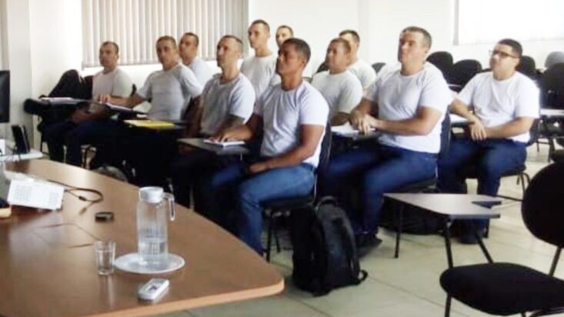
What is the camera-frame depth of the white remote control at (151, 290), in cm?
225.4
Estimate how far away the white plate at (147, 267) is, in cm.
248.6
